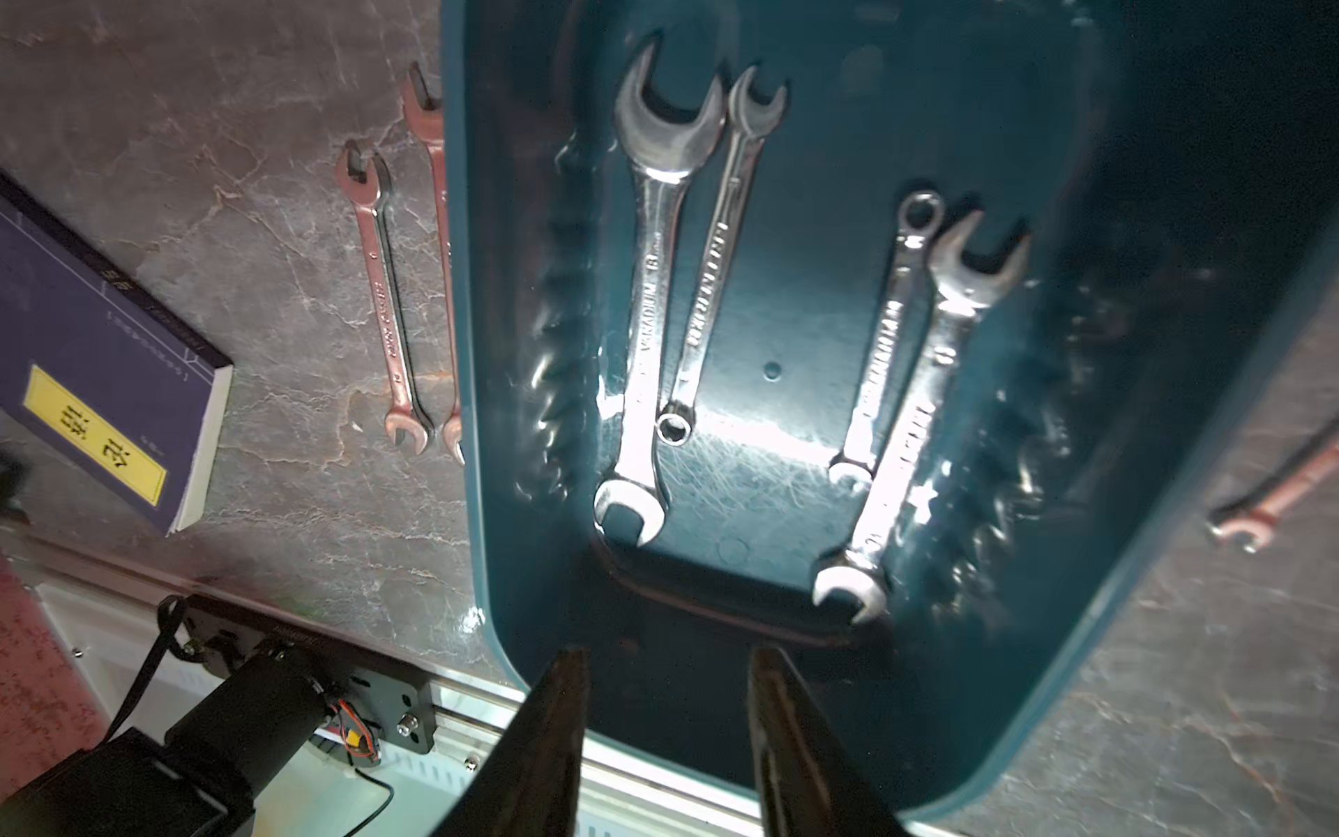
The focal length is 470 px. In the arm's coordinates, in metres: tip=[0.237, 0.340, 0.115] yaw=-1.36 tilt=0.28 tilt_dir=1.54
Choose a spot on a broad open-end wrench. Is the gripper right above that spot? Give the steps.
Broad open-end wrench: pixel (647, 304)
Where the gripper would land: (735, 445)
Error right in the picture: about -0.035 m
Error up in the picture: about 0.050 m
Picture right, in the arm's axes = (cos(yaw), sin(yaw)) = (cos(-1.36), sin(-1.36)) = (0.209, -0.978)
Picture up, in the arm's axes = (-sin(yaw), cos(yaw)) = (0.978, 0.209)
Move = error right * picture right + error up * picture up = -0.035 * (0.209, -0.978) + 0.050 * (0.978, 0.209) = (0.042, 0.045) m
New position = tip + move = (0.237, 0.340) + (0.042, 0.045) = (0.279, 0.385) m
Length of the move = sqrt(0.042^2 + 0.045^2) = 0.062 m
Lined up (within 0.02 m)? 0.062 >= 0.02, so no
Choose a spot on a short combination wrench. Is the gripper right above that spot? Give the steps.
Short combination wrench: pixel (884, 340)
Where the gripper would land: (735, 445)
Error right in the picture: about 0.046 m
Error up in the picture: about 0.044 m
Picture right, in the arm's axes = (cos(yaw), sin(yaw)) = (cos(-1.36), sin(-1.36)) = (0.209, -0.978)
Picture up, in the arm's axes = (-sin(yaw), cos(yaw)) = (0.978, 0.209)
Move = error right * picture right + error up * picture up = 0.046 * (0.209, -0.978) + 0.044 * (0.978, 0.209) = (0.053, -0.036) m
New position = tip + move = (0.237, 0.340) + (0.053, -0.036) = (0.290, 0.304) m
Length of the move = sqrt(0.053^2 + (-0.036)^2) = 0.064 m
Lined up (within 0.02 m)? 0.064 >= 0.02, so no
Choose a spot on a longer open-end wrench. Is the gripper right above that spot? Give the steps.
Longer open-end wrench: pixel (916, 420)
Where the gripper would land: (735, 445)
Error right in the picture: about 0.061 m
Error up in the picture: about 0.019 m
Picture right, in the arm's axes = (cos(yaw), sin(yaw)) = (cos(-1.36), sin(-1.36)) = (0.209, -0.978)
Picture up, in the arm's axes = (-sin(yaw), cos(yaw)) = (0.978, 0.209)
Move = error right * picture right + error up * picture up = 0.061 * (0.209, -0.978) + 0.019 * (0.978, 0.209) = (0.031, -0.056) m
New position = tip + move = (0.237, 0.340) + (0.031, -0.056) = (0.268, 0.284) m
Length of the move = sqrt(0.031^2 + (-0.056)^2) = 0.064 m
Lined up (within 0.02 m)? 0.064 >= 0.02, so no
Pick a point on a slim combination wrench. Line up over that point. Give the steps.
Slim combination wrench: pixel (715, 260)
Where the gripper would land: (735, 445)
Error right in the picture: about -0.011 m
Error up in the picture: about 0.066 m
Picture right, in the arm's axes = (cos(yaw), sin(yaw)) = (cos(-1.36), sin(-1.36)) = (0.209, -0.978)
Picture up, in the arm's axes = (-sin(yaw), cos(yaw)) = (0.978, 0.209)
Move = error right * picture right + error up * picture up = -0.011 * (0.209, -0.978) + 0.066 * (0.978, 0.209) = (0.062, 0.025) m
New position = tip + move = (0.237, 0.340) + (0.062, 0.025) = (0.299, 0.365) m
Length of the move = sqrt(0.062^2 + 0.025^2) = 0.067 m
Lined up before moving (within 0.02 m)? 0.067 >= 0.02, so no
